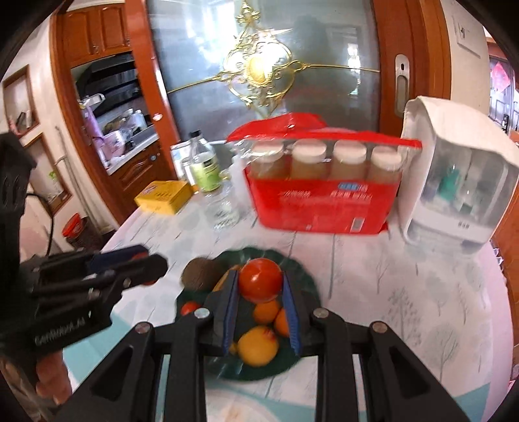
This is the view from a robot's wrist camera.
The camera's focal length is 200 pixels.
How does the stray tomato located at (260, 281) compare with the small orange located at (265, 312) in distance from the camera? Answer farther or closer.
closer
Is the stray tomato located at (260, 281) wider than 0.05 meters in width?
no
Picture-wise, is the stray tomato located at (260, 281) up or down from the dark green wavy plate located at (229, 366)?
up
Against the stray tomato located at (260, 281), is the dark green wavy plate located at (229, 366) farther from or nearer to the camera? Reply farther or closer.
farther
